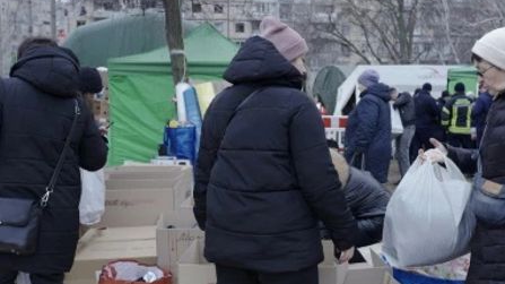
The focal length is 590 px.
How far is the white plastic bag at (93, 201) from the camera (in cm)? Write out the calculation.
Edge pixels: (93, 171), (91, 226)
Actual size ≈ 33.2 cm
Size in pixels = √((93 - 91)² + (226 - 171)²) = 55 px
Distance = focal length · actual size / size in pixels = 590 · 33.2 / 55 = 356.1 cm
